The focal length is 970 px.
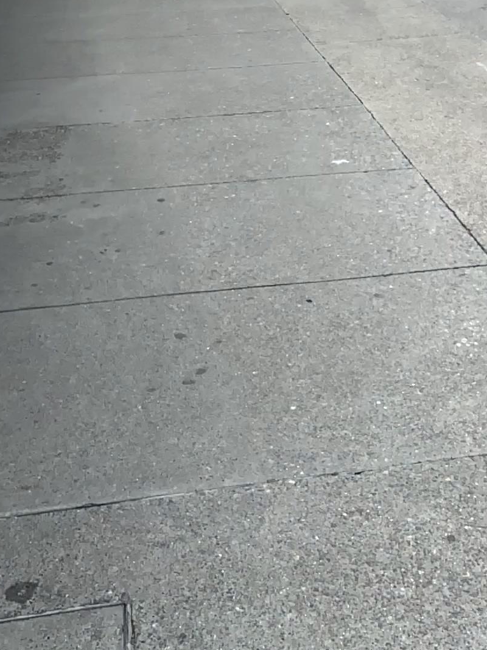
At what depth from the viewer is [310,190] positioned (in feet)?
14.3

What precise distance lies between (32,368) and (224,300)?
72 cm

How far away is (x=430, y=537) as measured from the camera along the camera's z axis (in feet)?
7.46

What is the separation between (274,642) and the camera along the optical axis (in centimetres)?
202

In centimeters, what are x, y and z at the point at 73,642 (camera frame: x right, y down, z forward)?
(-34, 65, 205)

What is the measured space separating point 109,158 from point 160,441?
2.51 metres

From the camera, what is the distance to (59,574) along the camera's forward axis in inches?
88.0

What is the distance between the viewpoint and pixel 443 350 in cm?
304

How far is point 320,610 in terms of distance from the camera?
209 cm

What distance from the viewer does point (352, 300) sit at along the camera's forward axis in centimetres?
338

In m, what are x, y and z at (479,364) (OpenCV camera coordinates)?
(0.72, 0.12, 2.95)

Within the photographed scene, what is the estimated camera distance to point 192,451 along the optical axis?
264cm

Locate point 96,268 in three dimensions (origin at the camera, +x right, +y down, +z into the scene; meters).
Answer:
(-0.55, -0.22, 3.72)

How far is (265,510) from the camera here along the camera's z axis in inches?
94.5
